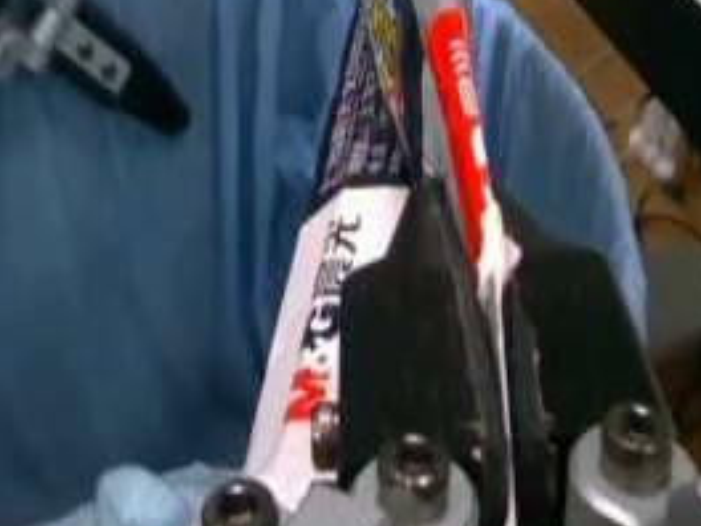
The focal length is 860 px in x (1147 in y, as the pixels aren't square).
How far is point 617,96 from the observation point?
1.574 meters

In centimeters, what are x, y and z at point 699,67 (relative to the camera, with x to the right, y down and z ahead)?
(11.6, -4.9, 28.1)

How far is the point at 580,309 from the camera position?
10.8 cm

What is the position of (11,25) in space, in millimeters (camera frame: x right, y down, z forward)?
(-109, -58, 275)

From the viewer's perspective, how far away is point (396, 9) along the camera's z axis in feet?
0.469

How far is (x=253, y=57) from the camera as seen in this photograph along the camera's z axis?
333 mm

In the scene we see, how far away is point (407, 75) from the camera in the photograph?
0.142 meters

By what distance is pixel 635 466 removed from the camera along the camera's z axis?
8.7cm

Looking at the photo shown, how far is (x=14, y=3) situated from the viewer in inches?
10.73

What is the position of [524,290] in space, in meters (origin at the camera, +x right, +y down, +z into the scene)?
(0.023, 0.003, 0.111)

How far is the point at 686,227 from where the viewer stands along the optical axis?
1396 millimetres

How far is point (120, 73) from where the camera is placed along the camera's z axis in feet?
0.985
